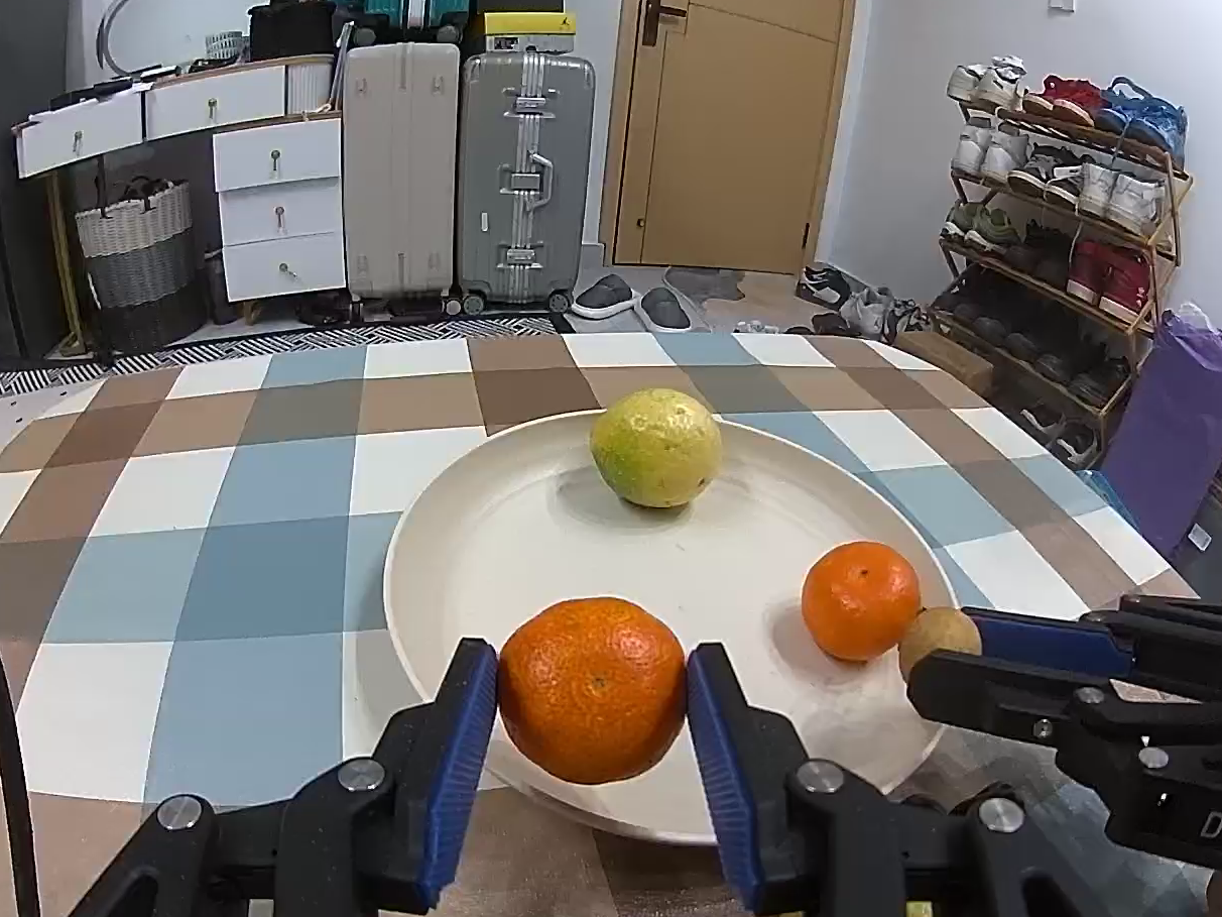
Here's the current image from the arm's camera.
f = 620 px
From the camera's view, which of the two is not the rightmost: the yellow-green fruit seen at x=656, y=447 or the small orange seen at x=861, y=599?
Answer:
the yellow-green fruit
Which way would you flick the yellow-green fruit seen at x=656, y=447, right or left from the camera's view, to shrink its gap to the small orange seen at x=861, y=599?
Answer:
right
